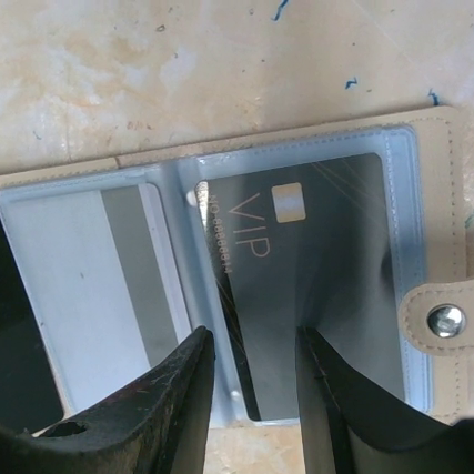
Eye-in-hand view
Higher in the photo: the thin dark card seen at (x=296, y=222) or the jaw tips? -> The thin dark card seen at (x=296, y=222).
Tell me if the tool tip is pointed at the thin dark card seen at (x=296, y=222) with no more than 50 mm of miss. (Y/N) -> Y.
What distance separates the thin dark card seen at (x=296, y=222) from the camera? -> ~144 mm.
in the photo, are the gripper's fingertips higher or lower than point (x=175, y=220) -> Lower.
